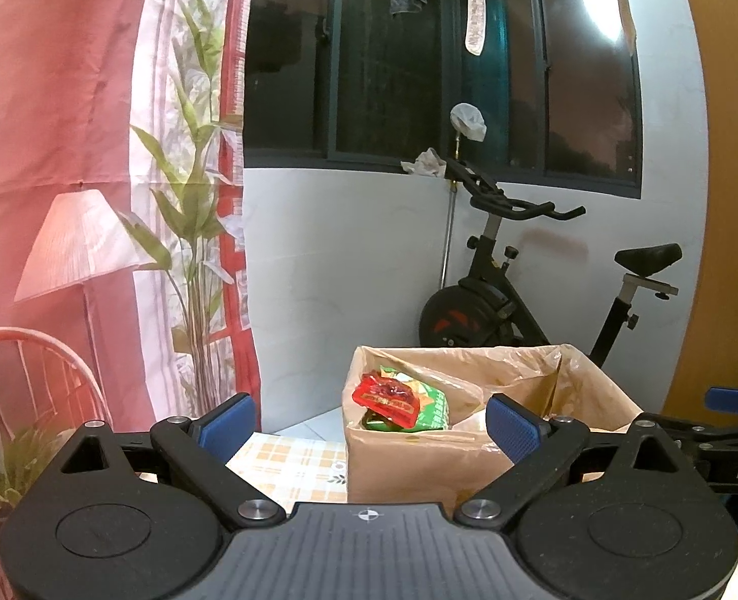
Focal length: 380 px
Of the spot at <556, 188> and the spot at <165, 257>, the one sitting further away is the spot at <556, 188>.
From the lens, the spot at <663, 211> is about 105 cm away.
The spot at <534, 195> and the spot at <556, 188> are 11 cm apart.
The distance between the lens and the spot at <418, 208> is 167 cm.
